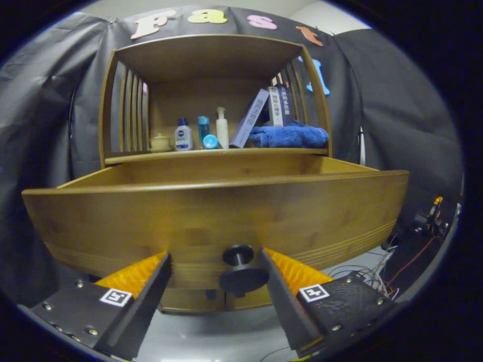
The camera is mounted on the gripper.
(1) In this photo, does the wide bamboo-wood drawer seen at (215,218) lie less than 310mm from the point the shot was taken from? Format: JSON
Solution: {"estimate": true}
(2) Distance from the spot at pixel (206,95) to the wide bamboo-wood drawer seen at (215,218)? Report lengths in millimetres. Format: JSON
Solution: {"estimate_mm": 685}
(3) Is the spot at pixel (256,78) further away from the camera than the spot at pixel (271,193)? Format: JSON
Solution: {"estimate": true}
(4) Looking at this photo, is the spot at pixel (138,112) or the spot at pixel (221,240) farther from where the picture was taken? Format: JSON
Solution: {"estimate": "spot at pixel (138,112)"}
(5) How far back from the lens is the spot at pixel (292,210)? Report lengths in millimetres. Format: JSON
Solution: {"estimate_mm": 137}
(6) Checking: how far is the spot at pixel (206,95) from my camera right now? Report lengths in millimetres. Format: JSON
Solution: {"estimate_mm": 631}
